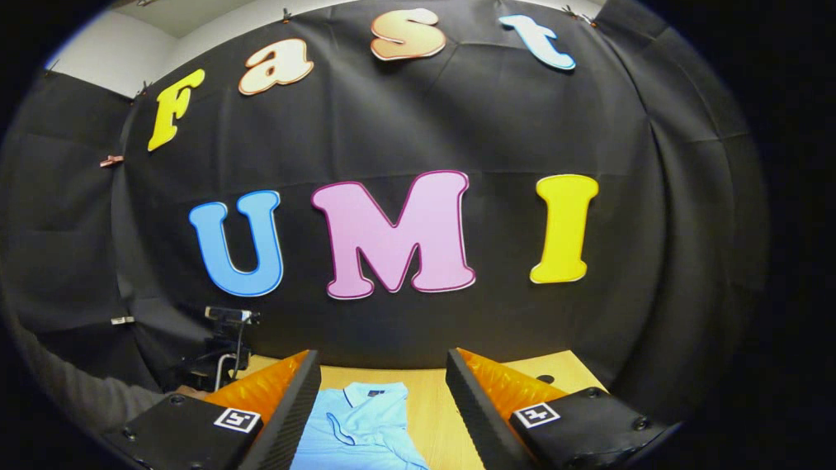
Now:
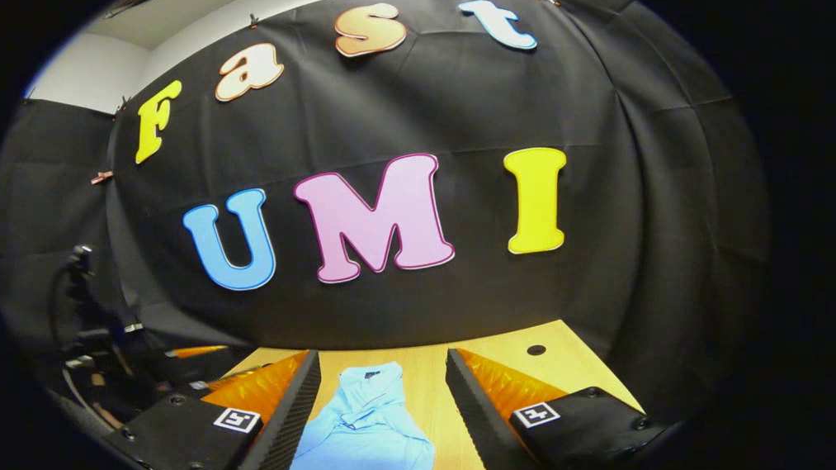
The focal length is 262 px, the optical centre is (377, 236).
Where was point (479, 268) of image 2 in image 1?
[497, 295]
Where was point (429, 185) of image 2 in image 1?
[457, 205]
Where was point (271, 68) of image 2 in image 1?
[300, 65]
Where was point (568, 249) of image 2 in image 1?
[588, 281]
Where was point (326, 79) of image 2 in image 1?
[357, 82]
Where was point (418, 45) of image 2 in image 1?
[456, 55]
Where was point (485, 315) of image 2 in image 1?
[496, 344]
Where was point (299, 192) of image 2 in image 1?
[316, 199]
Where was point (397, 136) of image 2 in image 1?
[427, 150]
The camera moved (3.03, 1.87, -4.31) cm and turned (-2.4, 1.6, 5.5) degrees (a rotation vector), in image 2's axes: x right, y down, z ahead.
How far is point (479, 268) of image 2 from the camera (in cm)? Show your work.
Same point in image 1: (497, 295)
Lens distortion: too large to triangulate
Depth: about 66.1 cm
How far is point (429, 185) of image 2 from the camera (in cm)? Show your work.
Same point in image 1: (457, 205)
Lens distortion: small
Corrected for the turn = (457, 205) rotated by (2.4, -1.6, -5.5) degrees = (446, 187)
Shift in x = 446 - 429 = 17 px
Pixels from centre = 446 - 377 = 69 px
Depth = (focal length * move right - pixels from centre * move ahead) / shift = (262 * 3.03 - 69 * (-4.31)) / 17 = (793.86 - (-297.39)) / 17 = 1091.25 / 17 = 64.2 cm
